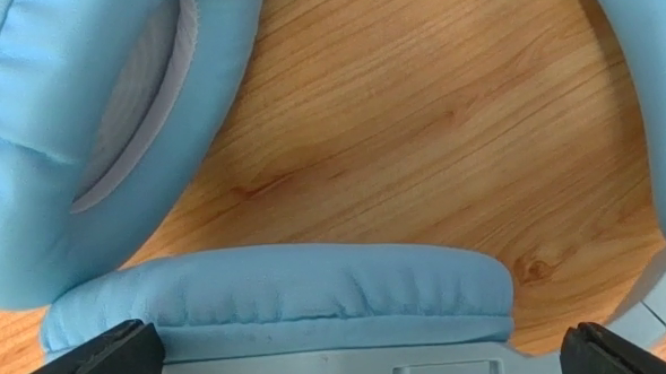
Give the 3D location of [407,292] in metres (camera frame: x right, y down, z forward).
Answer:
(0.015, 0.021, 0.146)

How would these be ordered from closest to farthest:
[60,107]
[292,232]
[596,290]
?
[60,107], [596,290], [292,232]

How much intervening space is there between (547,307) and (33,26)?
0.16m

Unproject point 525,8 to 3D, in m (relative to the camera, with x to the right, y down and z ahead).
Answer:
(0.058, -0.053, 0.221)

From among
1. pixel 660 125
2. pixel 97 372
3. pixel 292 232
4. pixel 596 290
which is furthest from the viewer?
pixel 292 232

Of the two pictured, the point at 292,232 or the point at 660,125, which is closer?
the point at 660,125

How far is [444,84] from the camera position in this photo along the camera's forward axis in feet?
0.74

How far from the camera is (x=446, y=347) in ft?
0.48

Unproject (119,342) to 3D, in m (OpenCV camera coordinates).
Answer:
(-0.037, 0.027, 0.127)

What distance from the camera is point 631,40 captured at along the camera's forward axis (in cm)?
19.7

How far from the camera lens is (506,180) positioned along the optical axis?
22.0cm

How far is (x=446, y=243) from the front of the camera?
22.3 centimetres

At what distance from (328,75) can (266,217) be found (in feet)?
0.16

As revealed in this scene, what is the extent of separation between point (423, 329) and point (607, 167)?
99 mm

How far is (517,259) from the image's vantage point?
21.8 centimetres

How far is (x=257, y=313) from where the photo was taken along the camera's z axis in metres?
0.14

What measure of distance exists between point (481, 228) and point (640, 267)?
4.8cm

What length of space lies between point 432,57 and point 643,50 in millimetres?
62

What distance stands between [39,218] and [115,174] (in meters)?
0.04

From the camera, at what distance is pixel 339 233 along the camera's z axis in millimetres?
231

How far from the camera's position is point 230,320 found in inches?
5.72

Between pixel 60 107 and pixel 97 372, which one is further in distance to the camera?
pixel 60 107

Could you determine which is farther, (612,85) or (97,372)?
(612,85)
